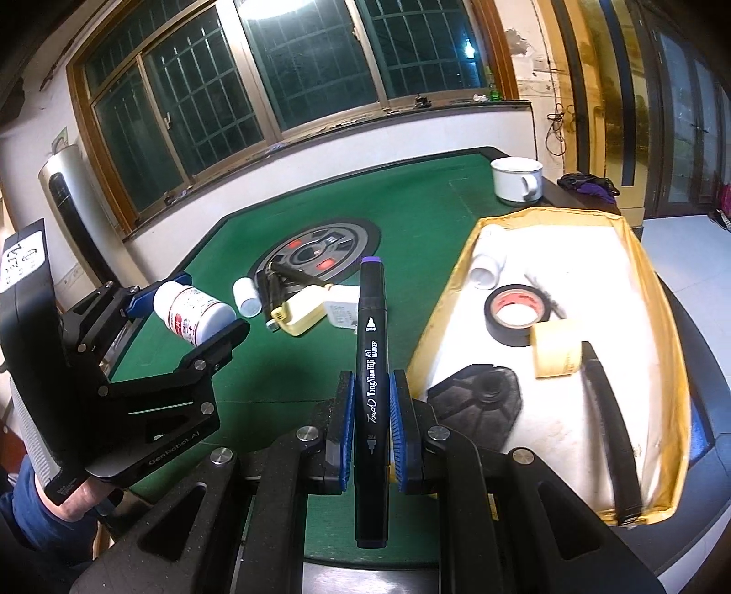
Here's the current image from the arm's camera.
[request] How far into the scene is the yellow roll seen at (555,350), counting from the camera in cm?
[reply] 15.6 centimetres
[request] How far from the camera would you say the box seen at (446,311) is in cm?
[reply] 23.0 centimetres
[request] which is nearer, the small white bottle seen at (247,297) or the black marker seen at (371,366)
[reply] the black marker
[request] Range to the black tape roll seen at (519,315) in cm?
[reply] 22.1 centimetres
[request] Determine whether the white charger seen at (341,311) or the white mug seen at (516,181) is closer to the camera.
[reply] the white charger
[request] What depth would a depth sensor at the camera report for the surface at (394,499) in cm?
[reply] 15.5 centimetres
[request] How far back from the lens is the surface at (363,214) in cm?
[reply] 49.2 centimetres
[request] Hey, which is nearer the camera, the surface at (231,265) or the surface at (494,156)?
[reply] the surface at (231,265)
